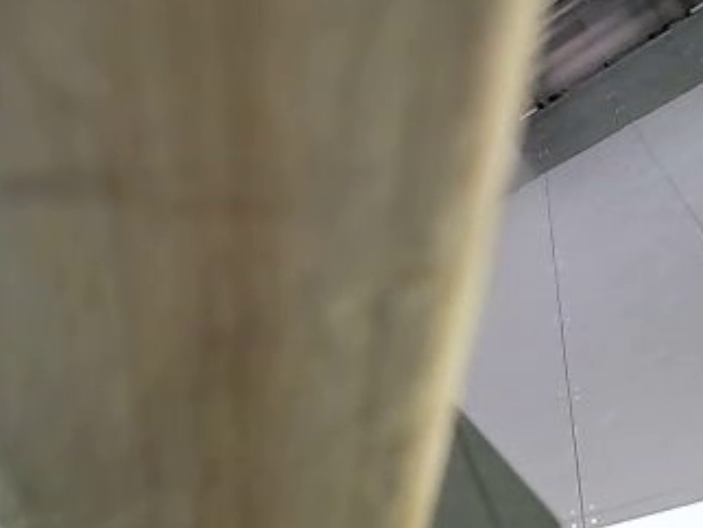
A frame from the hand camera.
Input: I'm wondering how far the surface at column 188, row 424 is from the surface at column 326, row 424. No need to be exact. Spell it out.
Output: one centimetre
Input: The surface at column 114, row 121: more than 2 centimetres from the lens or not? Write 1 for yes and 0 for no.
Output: 1
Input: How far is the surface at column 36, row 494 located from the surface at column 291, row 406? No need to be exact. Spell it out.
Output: two centimetres
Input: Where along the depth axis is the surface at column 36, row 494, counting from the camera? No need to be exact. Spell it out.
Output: five centimetres
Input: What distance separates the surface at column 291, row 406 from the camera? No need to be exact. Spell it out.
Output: five centimetres
